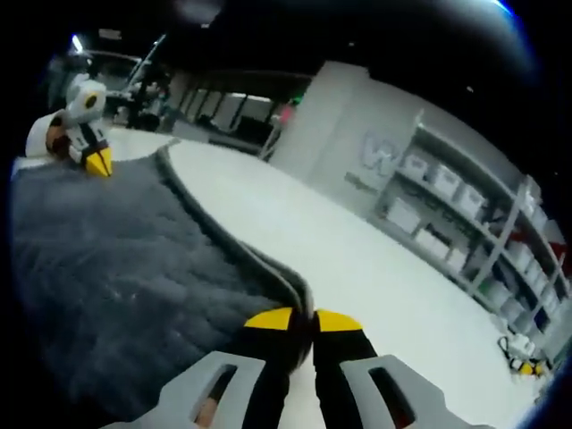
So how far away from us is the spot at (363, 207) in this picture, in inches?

94.5 in

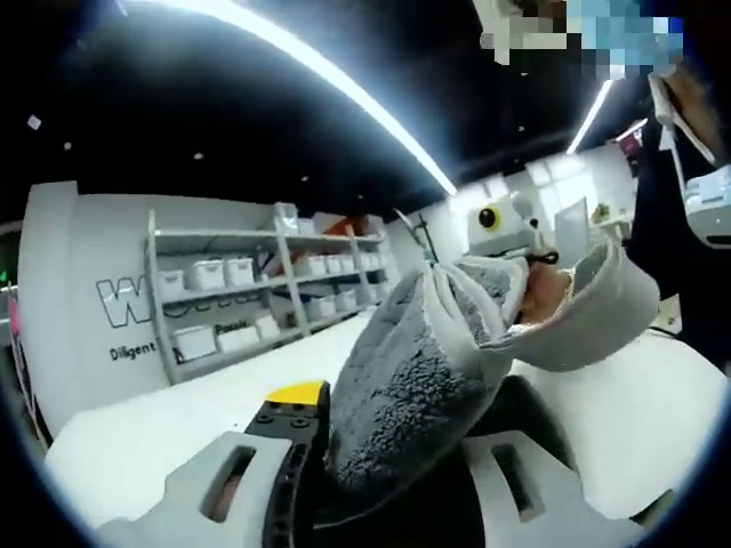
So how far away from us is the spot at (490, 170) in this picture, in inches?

198.6 in

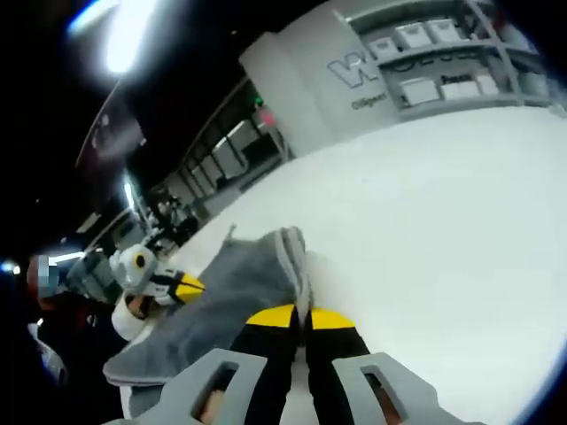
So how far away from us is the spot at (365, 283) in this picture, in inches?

6.1 in

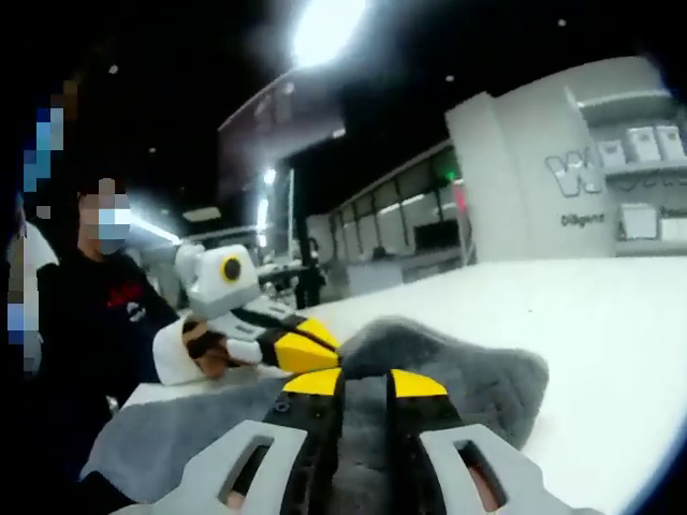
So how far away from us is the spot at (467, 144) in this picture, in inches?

85.4 in

